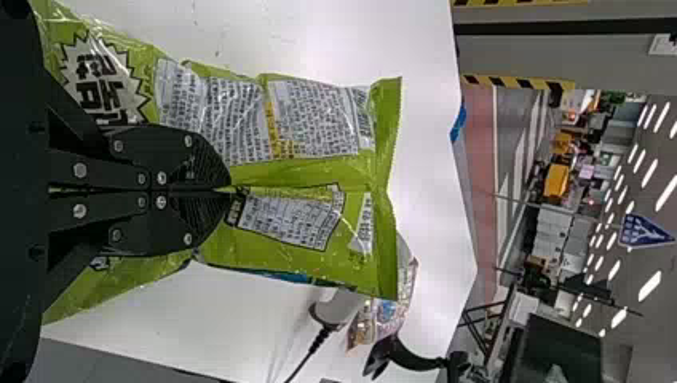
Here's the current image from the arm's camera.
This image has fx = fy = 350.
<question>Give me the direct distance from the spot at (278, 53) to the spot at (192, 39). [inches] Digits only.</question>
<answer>3.1</answer>
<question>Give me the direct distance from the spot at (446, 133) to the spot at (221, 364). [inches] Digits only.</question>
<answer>21.4</answer>
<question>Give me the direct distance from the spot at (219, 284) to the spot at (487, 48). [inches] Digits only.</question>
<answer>99.4</answer>
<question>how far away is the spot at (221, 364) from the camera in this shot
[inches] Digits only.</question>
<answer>13.5</answer>
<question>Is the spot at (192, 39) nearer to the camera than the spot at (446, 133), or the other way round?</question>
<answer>spot at (192, 39)</answer>
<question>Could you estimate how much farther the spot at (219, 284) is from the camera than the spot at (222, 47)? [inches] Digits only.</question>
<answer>2.5</answer>
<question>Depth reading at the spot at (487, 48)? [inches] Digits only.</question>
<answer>91.6</answer>
